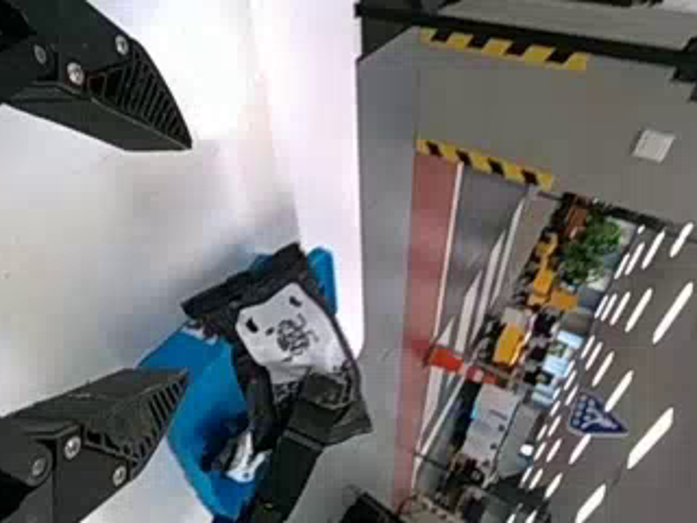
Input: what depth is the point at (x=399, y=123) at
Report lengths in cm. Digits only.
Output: 250.3
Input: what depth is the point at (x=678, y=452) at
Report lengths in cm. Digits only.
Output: 470.3
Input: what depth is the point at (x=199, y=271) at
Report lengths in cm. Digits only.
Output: 45.2
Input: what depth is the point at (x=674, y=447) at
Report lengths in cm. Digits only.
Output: 484.5
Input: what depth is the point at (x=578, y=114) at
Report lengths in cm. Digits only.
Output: 216.2
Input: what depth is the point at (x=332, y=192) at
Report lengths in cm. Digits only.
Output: 61.2
